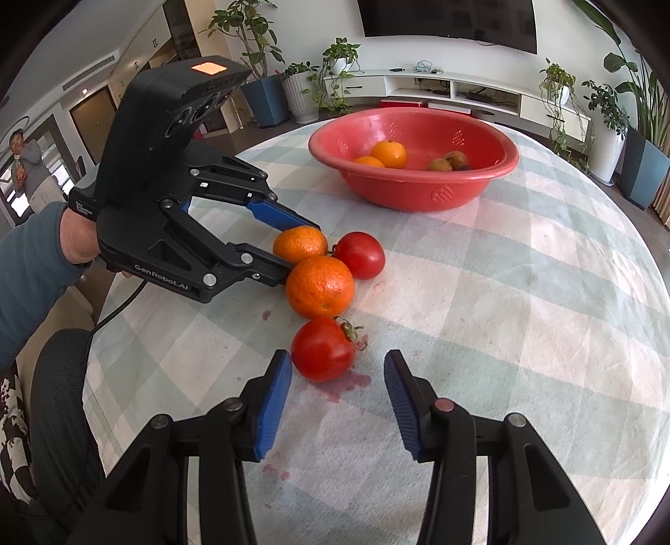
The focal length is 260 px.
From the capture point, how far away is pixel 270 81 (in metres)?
1.726

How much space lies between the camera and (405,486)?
3.64 inches

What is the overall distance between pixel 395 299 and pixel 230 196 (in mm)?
140

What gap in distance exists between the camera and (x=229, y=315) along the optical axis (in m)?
0.175

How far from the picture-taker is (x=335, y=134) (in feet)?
0.768

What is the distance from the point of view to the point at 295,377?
139 millimetres

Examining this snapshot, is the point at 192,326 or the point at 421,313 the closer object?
the point at 421,313

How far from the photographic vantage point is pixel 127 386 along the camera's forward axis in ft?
0.475

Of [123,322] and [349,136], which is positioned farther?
[349,136]

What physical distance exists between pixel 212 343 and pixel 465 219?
0.728ft

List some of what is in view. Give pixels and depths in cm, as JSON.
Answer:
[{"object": "stemmed tomato", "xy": [325, 348], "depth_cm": 11.9}]

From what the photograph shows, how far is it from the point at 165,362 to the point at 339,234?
0.563 ft

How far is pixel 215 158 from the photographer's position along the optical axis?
156 mm

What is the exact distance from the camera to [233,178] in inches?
6.68

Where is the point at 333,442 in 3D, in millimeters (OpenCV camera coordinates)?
(-1, 76, 113)

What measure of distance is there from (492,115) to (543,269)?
6.480 feet

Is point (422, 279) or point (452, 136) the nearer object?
point (422, 279)

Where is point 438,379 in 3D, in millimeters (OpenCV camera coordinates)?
(55, 47, 123)
